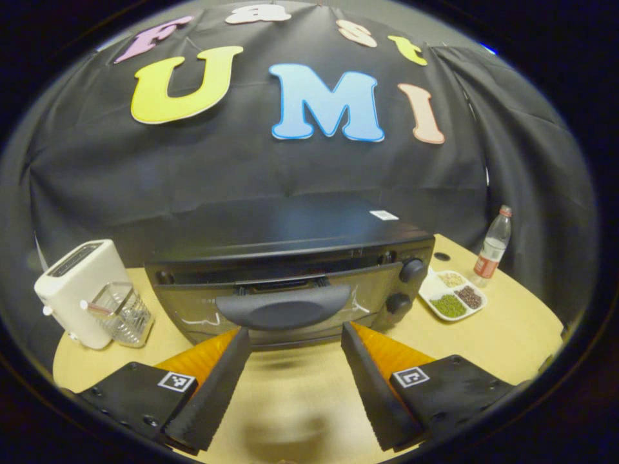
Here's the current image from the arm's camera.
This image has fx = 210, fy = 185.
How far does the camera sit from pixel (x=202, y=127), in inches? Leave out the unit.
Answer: 16.6
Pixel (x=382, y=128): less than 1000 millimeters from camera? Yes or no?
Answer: Yes.
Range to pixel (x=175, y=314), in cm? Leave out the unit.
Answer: 19.8
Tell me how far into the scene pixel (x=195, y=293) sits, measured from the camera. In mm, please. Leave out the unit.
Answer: 187
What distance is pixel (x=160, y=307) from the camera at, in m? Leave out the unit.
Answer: 0.340
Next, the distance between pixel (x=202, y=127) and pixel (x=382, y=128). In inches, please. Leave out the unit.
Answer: 21.6
